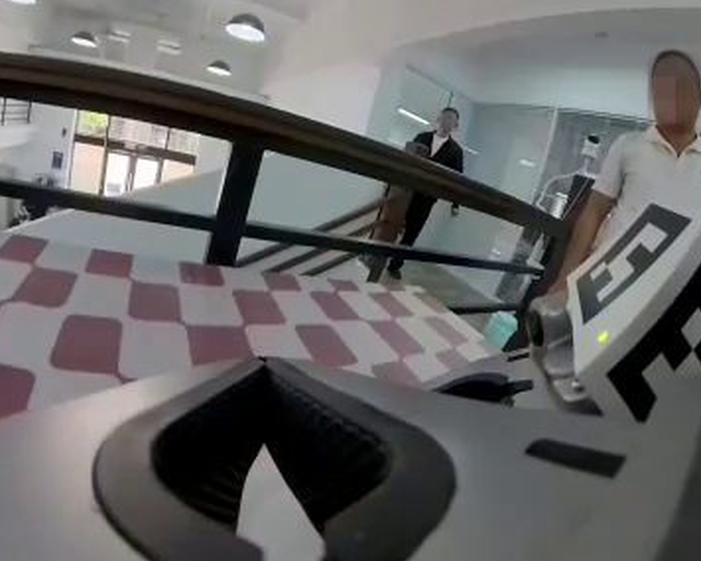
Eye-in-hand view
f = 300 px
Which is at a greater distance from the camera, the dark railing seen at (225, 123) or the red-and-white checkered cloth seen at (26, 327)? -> The dark railing
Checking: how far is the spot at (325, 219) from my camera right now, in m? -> Roughly 2.336 metres
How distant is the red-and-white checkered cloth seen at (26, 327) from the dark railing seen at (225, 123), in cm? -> Roughly 42.1 centimetres
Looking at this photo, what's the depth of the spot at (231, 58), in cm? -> Roughly 509.1 centimetres
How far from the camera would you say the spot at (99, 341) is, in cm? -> Roughly 23.1 centimetres
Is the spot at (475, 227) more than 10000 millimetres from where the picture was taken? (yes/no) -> No
